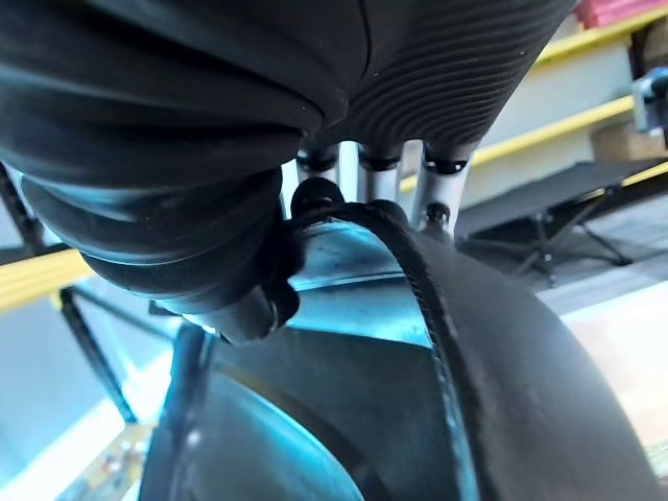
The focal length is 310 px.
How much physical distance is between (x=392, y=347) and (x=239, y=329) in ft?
0.19

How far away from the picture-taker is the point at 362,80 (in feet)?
0.23

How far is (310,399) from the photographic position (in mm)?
138

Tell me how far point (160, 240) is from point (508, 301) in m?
0.08

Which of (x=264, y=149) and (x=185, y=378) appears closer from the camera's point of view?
(x=264, y=149)

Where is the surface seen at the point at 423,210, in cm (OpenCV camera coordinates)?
(4.3, -2.4, 14.0)

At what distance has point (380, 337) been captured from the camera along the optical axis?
0.403 ft

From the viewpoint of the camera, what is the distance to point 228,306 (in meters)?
0.09

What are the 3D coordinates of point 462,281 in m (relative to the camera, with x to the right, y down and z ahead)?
(0.030, 0.004, 0.068)

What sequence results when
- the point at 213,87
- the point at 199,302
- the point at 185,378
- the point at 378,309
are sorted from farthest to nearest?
the point at 185,378 > the point at 378,309 > the point at 199,302 > the point at 213,87

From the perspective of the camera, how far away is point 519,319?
70mm

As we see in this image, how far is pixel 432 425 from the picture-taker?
0.394 feet

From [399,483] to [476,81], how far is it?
14.0cm

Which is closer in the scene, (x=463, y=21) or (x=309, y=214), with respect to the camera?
(x=463, y=21)

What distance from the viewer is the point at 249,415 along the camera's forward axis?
16.5 centimetres

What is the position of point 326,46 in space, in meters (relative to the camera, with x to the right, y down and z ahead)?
(0.000, -0.035, 0.051)

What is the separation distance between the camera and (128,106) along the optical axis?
0.04m

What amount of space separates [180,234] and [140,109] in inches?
0.94

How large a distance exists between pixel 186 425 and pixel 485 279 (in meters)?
0.19

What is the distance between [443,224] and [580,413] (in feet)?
0.29

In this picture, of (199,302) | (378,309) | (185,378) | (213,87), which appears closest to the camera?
(213,87)

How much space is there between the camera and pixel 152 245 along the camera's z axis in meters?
0.06

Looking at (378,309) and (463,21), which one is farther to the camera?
(378,309)
